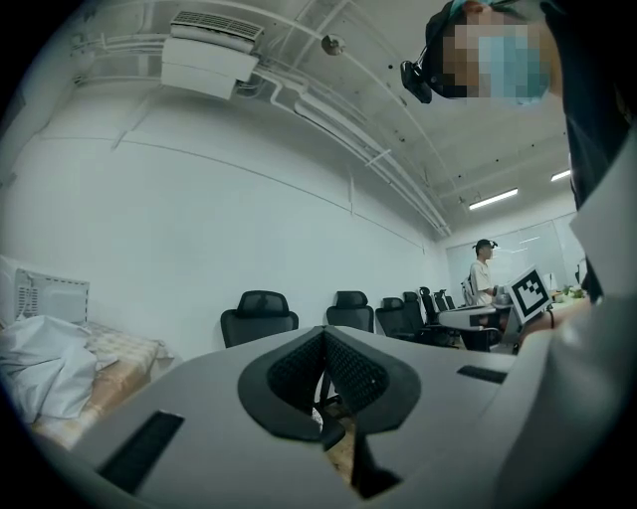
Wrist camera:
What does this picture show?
It shows a wide-angle view of a white room with office chairs, desks, a person near the camera and another person further back.
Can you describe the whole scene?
This is a bright room with plain walls, exposed pipes and an air conditioning unit near the ceiling. Several office chairs are lined up beyond a pale surface, and a checked cloth with a crumpled white item on it lies to the left. Two people are in view on the right side, along with a black and white square marker.
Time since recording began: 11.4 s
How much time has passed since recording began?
11.4 seconds have passed since recording began.
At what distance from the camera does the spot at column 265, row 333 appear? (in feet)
2.9 ft
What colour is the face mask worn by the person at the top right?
Light blue
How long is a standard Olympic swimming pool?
A standard Olympic swimming pool is 50 metres long.
